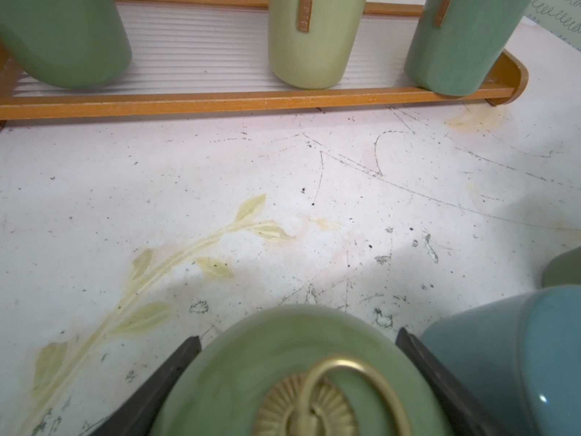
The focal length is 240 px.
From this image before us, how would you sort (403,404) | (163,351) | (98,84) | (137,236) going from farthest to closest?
(98,84)
(137,236)
(163,351)
(403,404)

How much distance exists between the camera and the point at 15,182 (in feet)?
0.554

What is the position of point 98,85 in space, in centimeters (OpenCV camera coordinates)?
(-14.9, -9.7, 19.4)

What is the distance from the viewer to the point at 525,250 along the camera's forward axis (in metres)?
0.189

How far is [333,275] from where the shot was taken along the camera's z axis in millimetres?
162

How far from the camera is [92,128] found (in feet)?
0.647

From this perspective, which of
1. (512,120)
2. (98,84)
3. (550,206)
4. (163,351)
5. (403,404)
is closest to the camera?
(403,404)

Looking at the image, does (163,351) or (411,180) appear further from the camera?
(411,180)

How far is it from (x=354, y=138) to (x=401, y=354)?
19.0cm

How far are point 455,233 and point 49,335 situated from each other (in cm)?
26.5

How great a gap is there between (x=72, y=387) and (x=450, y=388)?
0.530ft

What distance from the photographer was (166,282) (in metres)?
0.149

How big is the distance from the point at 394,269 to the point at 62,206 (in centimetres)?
22.5

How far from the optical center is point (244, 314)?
14.6 cm

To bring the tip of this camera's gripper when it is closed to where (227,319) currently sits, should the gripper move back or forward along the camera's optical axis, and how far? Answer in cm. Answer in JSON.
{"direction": "forward", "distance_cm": 4.7}

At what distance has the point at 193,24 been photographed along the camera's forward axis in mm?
269

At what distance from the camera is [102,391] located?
4.85 inches

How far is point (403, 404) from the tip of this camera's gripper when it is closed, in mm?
43

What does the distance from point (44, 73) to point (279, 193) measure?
0.595ft

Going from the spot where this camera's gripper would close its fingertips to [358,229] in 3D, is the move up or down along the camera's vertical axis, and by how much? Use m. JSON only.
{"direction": "up", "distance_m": 0.041}

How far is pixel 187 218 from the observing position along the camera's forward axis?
0.559 ft

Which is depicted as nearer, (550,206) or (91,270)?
(91,270)

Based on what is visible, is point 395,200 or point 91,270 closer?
point 91,270

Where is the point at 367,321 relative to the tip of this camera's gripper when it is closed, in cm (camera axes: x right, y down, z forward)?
(4.4, 1.1, 5.4)

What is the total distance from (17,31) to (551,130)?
1.598 ft

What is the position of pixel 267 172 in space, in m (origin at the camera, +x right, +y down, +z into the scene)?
(-0.018, -0.034, 0.196)

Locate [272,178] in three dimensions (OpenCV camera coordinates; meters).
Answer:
(-0.014, -0.030, 0.194)
